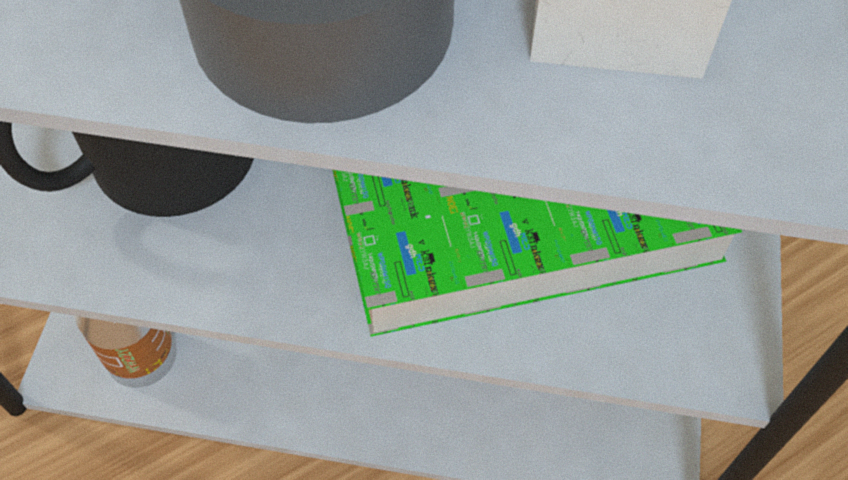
The point at (x=270, y=165) sits 521 millimetres from the camera.
Measured from the camera, the point at (x=106, y=392) is 623 millimetres away.
The front-to-back separation from the point at (x=460, y=192) back to the point at (x=246, y=467) is 129 millimetres.
From where the picture was taken, the point at (x=783, y=76) is about 346 millimetres away.
The depth of the point at (x=415, y=193) is 477 millimetres.
Taking depth into account, the point at (x=246, y=467) and the point at (x=106, y=392) are 104 millimetres apart.
Seen from the camera, the point at (x=335, y=392) lies at a depth of 624 millimetres.
